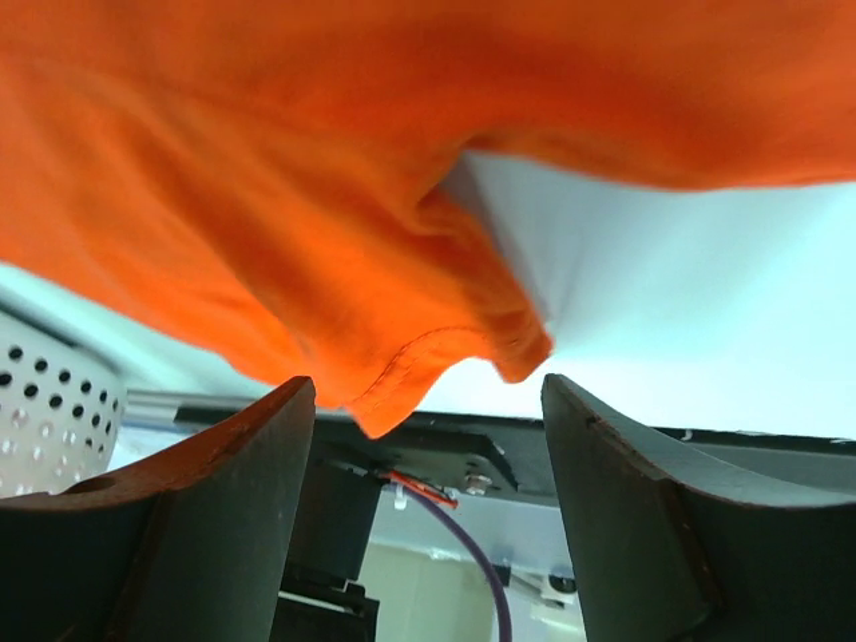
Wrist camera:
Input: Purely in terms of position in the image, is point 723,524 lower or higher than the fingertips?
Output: Lower
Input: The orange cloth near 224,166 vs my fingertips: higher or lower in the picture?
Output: Higher
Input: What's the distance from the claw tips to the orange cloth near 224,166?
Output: Roughly 0.08 meters
